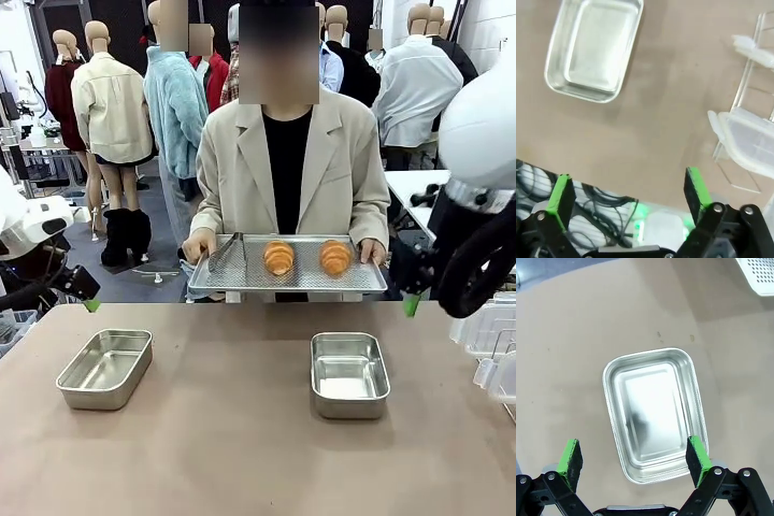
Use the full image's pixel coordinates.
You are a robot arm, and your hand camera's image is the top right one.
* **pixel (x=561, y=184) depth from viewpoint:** 0.117 m
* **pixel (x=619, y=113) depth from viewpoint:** 0.349 m
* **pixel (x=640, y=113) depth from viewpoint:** 0.348 m
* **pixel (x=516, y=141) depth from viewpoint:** 0.378 m
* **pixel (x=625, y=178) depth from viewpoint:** 0.390 m
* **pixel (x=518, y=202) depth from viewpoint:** 0.591 m
